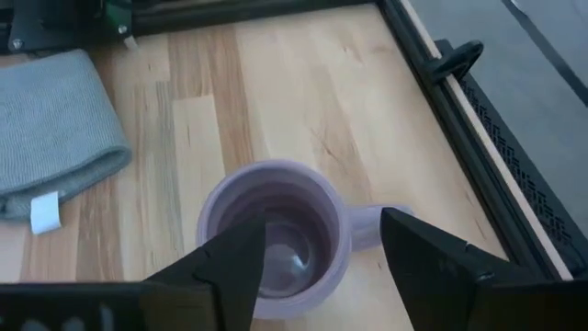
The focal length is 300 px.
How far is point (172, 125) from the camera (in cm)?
30.8
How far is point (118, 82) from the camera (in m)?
0.33
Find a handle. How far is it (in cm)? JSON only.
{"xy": [364, 214], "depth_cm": 26.1}
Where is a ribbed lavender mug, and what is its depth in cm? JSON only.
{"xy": [300, 199], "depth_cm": 19.2}
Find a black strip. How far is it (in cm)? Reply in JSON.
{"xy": [519, 240], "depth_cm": 25.6}
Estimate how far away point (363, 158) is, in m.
0.30
